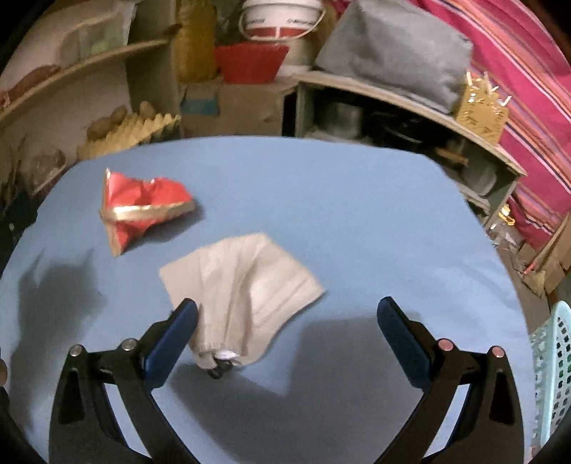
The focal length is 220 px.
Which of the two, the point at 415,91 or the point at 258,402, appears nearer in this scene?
the point at 258,402

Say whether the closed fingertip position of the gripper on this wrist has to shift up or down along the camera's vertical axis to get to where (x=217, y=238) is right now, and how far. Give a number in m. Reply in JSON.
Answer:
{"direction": "up", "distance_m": 0.033}

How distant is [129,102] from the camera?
552 millimetres

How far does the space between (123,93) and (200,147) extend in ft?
2.151

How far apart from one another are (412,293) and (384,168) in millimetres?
186

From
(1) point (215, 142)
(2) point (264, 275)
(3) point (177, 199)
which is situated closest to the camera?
(2) point (264, 275)

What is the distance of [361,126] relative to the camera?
64.2 centimetres

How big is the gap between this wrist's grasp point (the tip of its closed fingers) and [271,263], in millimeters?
22

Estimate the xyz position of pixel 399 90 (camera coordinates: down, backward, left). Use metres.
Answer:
(-0.434, -0.493, -0.339)

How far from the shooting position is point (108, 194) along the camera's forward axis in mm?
139

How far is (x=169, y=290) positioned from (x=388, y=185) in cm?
25.5

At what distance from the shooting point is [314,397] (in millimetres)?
104

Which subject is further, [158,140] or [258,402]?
[158,140]

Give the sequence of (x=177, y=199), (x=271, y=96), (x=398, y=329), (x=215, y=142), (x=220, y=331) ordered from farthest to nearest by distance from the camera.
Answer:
(x=271, y=96), (x=215, y=142), (x=177, y=199), (x=220, y=331), (x=398, y=329)

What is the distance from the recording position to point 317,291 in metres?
0.145

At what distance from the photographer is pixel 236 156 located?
262 millimetres

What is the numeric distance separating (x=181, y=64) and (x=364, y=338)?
801 millimetres

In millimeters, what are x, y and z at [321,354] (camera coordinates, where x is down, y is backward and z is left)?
(76, -123, -22)

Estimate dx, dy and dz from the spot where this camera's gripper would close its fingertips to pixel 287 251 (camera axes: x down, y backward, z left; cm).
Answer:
(-2.3, -4.6, 0.0)

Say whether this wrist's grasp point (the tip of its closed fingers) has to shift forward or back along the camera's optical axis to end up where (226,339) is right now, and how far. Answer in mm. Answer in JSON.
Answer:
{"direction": "back", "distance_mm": 26}

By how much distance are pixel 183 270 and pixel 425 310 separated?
0.185m

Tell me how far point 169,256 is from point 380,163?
284mm

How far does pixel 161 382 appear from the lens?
6.0cm

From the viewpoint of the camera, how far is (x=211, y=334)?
0.336 ft

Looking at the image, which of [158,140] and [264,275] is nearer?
[264,275]

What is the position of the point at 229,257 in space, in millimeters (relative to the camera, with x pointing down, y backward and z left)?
(15, -137, 36)

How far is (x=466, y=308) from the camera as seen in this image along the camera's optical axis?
14.1 centimetres
